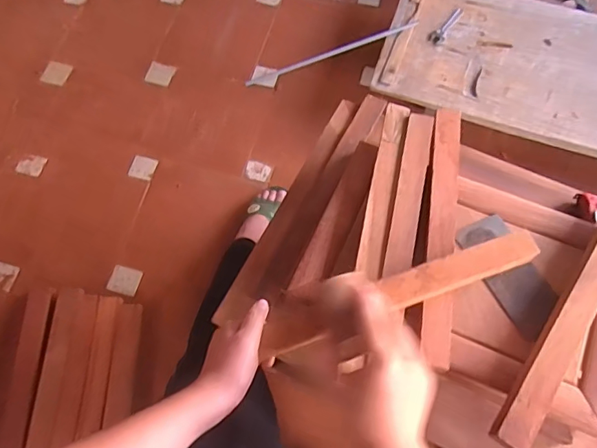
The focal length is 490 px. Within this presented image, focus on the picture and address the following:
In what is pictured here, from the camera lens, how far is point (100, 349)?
1.087m

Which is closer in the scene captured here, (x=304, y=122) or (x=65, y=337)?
(x=65, y=337)

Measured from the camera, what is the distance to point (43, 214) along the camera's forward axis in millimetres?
1253

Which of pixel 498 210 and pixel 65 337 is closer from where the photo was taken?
pixel 498 210

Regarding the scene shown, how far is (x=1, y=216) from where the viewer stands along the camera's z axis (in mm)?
1251

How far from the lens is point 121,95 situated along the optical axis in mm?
1405

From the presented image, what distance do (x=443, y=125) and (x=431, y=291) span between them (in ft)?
0.774

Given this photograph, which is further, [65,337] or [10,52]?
[10,52]

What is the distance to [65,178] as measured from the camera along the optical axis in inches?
51.45

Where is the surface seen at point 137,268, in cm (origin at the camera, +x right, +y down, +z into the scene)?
(-40.4, 11.1, 121.7)

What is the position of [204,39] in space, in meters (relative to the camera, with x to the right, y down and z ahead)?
(-0.294, -0.574, 1.508)

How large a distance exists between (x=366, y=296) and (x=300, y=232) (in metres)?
0.236

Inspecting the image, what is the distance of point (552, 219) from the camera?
62.8 centimetres

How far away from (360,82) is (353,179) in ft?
2.796

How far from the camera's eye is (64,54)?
1485 mm

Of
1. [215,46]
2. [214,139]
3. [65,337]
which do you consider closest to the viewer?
[65,337]

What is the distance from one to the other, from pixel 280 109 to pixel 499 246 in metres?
0.965

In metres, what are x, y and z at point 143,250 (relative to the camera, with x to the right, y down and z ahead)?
(-0.396, 0.068, 1.237)

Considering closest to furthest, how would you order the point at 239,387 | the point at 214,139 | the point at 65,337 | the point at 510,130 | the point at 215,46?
the point at 239,387 < the point at 65,337 < the point at 510,130 < the point at 214,139 < the point at 215,46

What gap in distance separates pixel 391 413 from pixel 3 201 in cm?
123.3

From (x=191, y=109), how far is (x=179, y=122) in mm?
54

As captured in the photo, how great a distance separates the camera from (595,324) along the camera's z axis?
57.0 cm

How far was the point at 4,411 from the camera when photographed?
1047 mm
